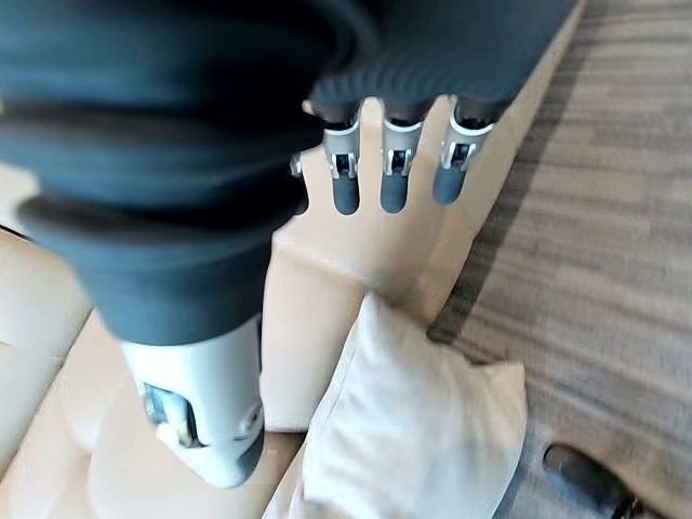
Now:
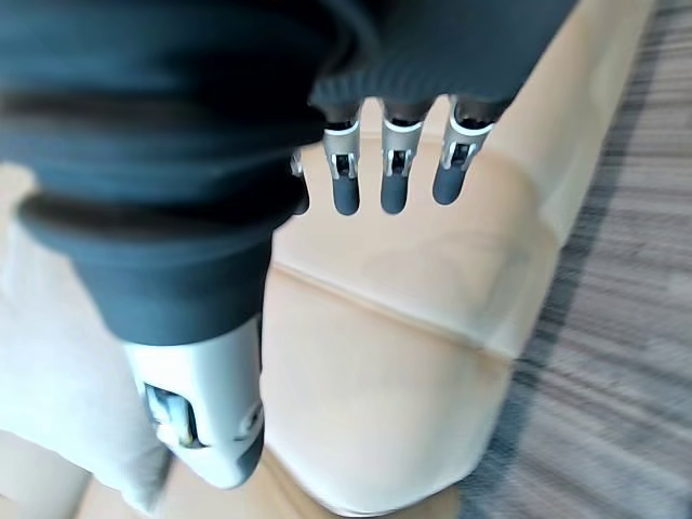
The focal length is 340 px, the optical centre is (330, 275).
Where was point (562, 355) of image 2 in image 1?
[471, 327]
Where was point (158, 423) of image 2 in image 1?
on the gripper
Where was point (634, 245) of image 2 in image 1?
[536, 240]
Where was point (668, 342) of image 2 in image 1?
[552, 318]
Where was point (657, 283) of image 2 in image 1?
[550, 271]
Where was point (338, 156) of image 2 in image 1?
on the gripper
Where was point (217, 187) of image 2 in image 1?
on the gripper
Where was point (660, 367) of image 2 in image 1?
[543, 338]
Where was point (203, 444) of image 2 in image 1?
on the gripper
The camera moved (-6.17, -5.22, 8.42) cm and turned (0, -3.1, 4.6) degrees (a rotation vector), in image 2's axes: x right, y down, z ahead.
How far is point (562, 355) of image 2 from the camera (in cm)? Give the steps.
Same point in image 1: (471, 327)
Lens distortion: small
Corrected for the turn = (471, 327) rotated by (0, 3.1, -4.6) degrees = (497, 316)
Shift in x = 497 - 562 = -65 px
Pixels from centre = 497 - 330 = 167 px
Depth = (focal length * move right - pixels from centre * move ahead) / shift = (340 * (-6.17) - 167 * 8.42) / (-65) = (-2097.8 - 1406.14) / (-65) = -3503.94 / (-65) = 53.9 cm
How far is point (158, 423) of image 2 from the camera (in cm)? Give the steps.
Same point in image 1: it moves with the camera, so can't triangulate
Depth by eye: about 7.1 cm
